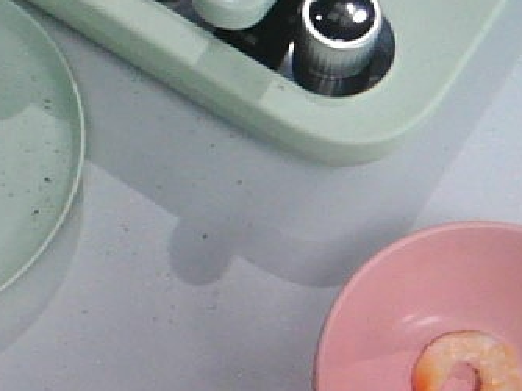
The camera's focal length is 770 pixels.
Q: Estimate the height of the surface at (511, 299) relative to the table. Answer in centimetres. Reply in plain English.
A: Its height is 3.1 centimeters.
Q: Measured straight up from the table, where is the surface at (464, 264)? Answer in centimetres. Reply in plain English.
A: Its height is 4.4 centimeters.
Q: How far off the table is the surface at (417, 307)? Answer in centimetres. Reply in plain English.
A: It's 2.5 centimeters up.
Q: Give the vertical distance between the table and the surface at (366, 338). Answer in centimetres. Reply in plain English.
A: Its height is 2.6 centimeters.
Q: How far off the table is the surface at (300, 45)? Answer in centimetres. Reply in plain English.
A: Its height is 7.0 centimeters.
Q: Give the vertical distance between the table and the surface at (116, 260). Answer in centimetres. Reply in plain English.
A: Its height is 0.0 centimeters.
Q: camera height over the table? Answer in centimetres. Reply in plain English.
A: The camera is at 34.1 centimeters.
